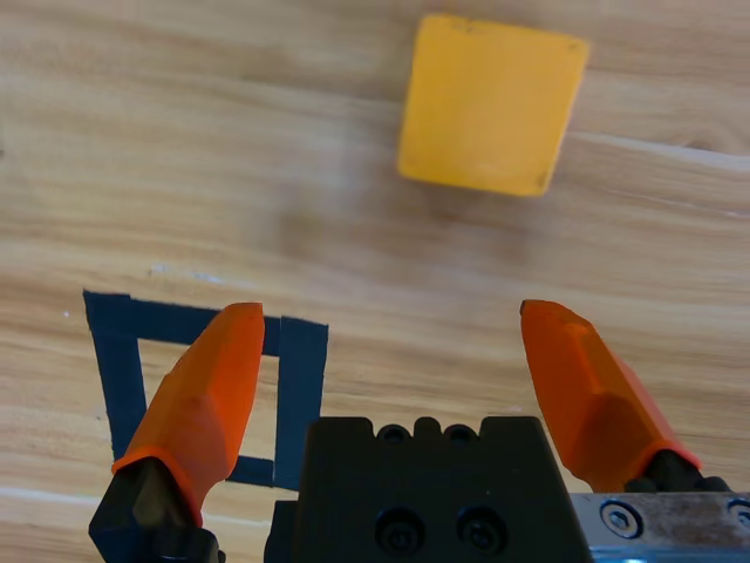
Tell me how wide the yellow cube is. (Unit: cm) Tell me briefly. roughly 5.4 centimeters
Which sits closer to the camera, the yellow cube or the tape square, in this frame? Tell me briefly. The yellow cube is in front.
